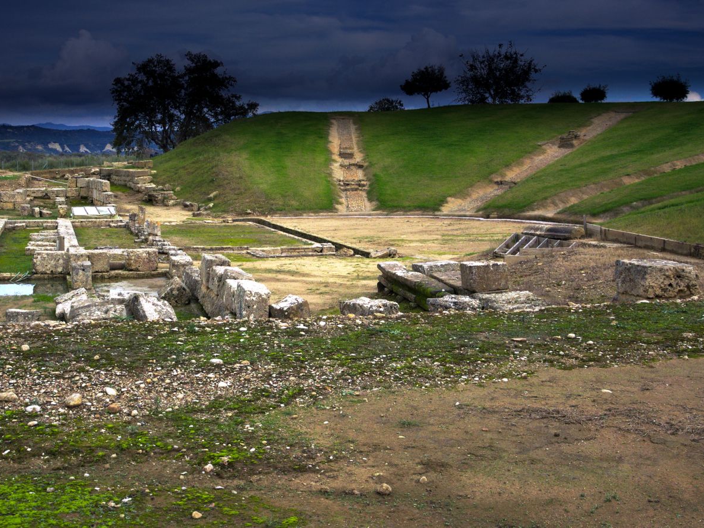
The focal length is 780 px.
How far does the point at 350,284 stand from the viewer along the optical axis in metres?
18.2

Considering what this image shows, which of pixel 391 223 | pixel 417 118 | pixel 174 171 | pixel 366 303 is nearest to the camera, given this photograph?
pixel 366 303

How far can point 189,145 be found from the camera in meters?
55.0

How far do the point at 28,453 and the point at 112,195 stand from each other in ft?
126

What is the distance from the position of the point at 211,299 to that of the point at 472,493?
9.80m

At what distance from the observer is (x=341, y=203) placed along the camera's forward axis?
4295cm

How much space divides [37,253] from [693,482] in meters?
16.3

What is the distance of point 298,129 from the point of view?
56914 mm

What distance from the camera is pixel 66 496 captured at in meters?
5.12

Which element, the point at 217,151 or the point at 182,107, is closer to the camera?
the point at 217,151

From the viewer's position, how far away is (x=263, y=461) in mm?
5824

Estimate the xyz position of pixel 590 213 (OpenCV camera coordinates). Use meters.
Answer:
(9.30, -1.98, 30.81)

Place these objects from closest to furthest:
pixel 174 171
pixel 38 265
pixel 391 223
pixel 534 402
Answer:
pixel 534 402 < pixel 38 265 < pixel 391 223 < pixel 174 171

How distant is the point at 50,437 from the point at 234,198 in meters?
36.7

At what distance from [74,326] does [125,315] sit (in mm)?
2021

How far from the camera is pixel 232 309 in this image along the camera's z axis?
12701mm

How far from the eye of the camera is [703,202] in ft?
76.0

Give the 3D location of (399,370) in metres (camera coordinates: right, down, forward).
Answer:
(0.50, 1.12, 8.19)

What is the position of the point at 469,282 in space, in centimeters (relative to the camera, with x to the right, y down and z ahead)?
(214, 33, 1436)

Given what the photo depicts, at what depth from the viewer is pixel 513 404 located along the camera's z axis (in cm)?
723

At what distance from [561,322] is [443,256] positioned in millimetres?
13738

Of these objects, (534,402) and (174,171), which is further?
(174,171)

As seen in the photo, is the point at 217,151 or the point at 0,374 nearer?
the point at 0,374
